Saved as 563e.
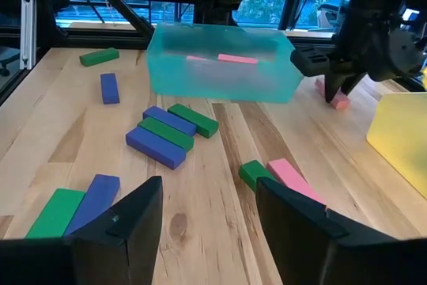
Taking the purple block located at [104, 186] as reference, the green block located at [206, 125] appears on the right side in the photo.
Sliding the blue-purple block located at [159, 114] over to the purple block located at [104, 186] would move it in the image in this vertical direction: down.
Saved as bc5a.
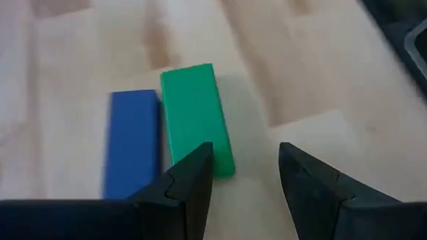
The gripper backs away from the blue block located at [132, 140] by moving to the right.
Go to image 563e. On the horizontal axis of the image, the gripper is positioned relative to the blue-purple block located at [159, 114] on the right.
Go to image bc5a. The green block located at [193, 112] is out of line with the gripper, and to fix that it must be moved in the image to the right.
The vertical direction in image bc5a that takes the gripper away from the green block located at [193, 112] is down.
